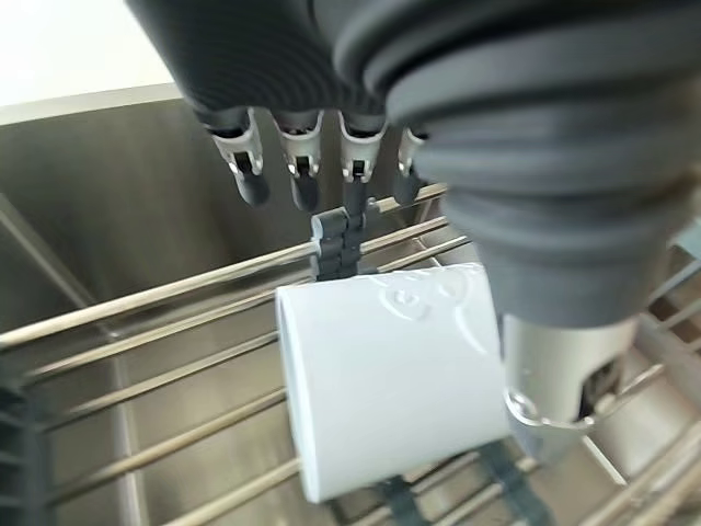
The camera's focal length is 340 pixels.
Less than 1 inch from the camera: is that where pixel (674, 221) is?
No
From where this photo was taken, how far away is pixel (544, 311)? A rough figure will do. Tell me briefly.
Pixel (544, 311) has a depth from the camera of 3 inches.
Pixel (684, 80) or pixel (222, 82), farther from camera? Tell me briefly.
Seen from the camera, of pixel (684, 80) and pixel (222, 82) the further one is pixel (222, 82).
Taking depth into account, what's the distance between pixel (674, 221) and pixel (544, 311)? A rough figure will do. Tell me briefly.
The vector from pixel (674, 221) to pixel (544, 311) has a length of 1 inch.
